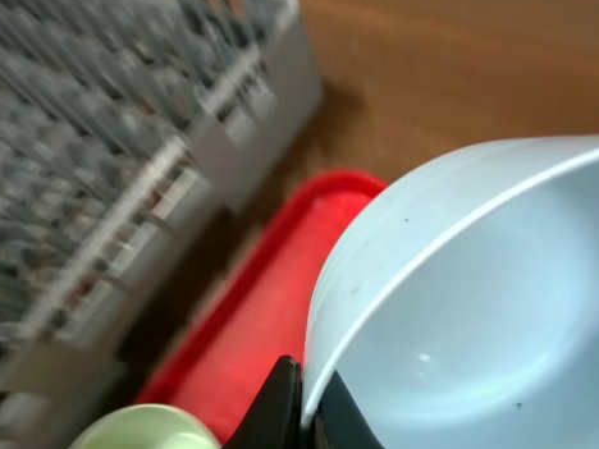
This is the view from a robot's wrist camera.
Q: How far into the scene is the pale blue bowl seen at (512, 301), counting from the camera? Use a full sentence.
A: The distance between the lens and the pale blue bowl seen at (512, 301) is 14.0 centimetres.
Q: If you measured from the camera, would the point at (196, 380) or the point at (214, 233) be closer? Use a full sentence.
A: Out of the point at (196, 380) and the point at (214, 233), closest to the camera is the point at (196, 380).
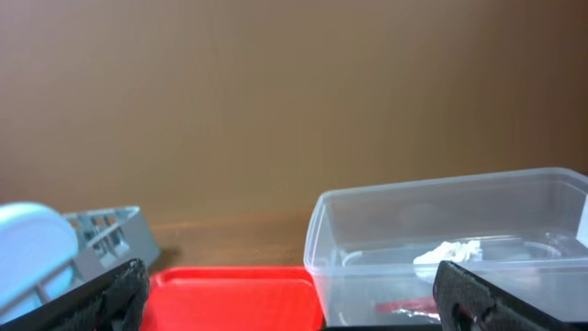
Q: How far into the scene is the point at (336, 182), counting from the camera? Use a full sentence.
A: The distance between the lens and the point at (336, 182) is 63.4 centimetres.
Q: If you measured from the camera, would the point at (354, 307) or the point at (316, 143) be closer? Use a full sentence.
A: Out of the point at (354, 307) and the point at (316, 143), closest to the camera is the point at (354, 307).
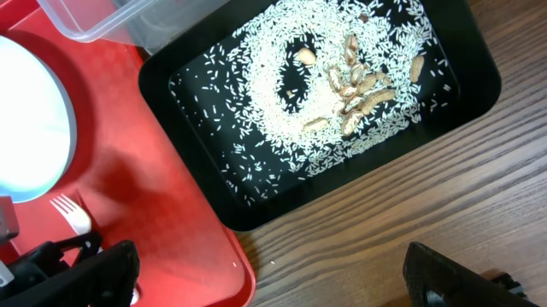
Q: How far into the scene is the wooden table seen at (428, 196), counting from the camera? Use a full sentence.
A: The distance between the lens and the wooden table seen at (428, 196) is 28.2 centimetres.
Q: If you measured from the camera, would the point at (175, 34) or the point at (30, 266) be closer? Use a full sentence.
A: Out of the point at (175, 34) and the point at (30, 266), closest to the camera is the point at (30, 266).
